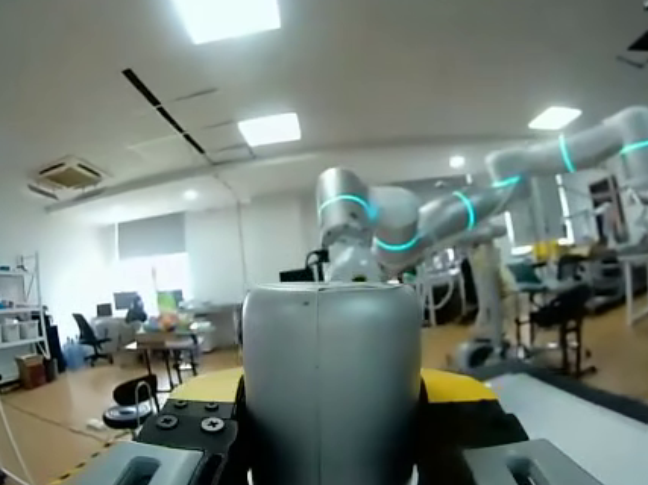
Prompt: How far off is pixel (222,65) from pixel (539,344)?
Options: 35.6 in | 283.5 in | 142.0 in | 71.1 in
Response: 142.0 in

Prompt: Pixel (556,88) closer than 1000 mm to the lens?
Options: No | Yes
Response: No

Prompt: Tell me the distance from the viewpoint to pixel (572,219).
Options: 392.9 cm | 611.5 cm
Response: 392.9 cm

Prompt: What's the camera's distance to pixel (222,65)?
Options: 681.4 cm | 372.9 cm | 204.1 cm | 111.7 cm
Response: 204.1 cm

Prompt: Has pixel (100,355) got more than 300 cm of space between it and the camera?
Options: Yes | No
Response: Yes

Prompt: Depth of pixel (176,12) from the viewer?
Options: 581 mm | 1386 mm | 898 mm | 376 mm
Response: 1386 mm

